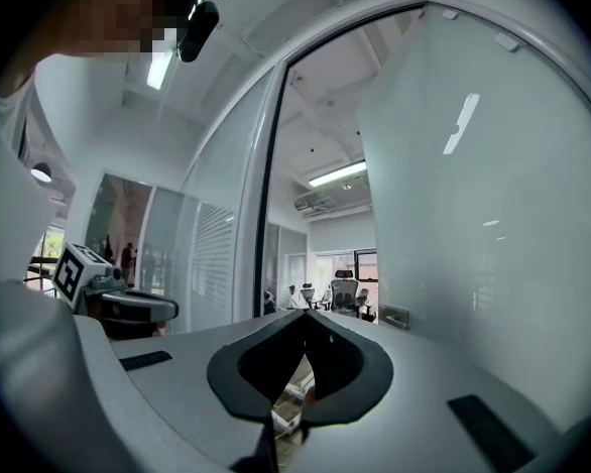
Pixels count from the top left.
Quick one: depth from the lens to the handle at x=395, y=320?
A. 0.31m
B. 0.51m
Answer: B. 0.51m
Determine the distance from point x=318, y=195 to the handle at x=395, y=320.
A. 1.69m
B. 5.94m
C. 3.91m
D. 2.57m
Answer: C. 3.91m
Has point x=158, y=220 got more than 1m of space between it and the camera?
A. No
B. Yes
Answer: B. Yes
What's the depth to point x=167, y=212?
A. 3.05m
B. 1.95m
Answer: B. 1.95m
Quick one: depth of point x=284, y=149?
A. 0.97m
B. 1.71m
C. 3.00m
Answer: C. 3.00m
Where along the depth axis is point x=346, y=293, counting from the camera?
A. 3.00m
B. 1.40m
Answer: A. 3.00m
